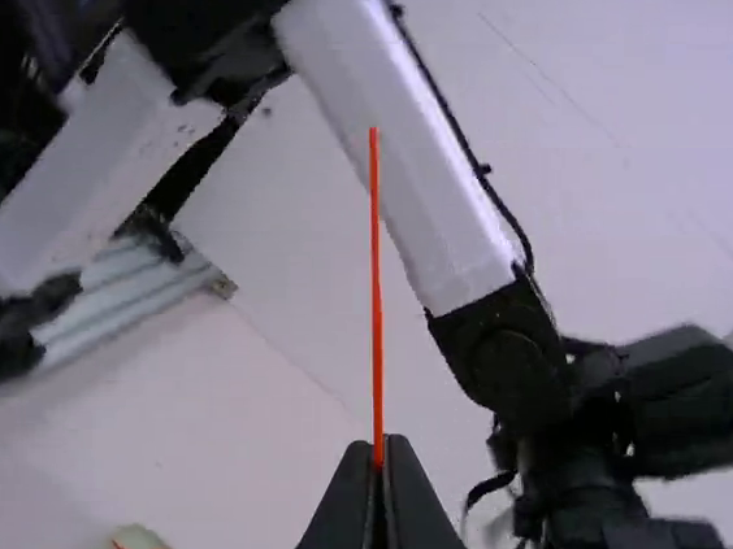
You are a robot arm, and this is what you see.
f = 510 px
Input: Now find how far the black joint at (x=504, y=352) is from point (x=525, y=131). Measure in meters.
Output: 0.566 m
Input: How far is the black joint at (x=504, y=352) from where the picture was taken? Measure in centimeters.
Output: 24.8 cm
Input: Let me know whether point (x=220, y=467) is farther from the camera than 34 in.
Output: no
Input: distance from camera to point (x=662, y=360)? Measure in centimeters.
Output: 24.9 cm
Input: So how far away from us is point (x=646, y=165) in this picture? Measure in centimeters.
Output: 71.5 cm
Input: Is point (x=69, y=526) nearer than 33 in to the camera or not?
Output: yes
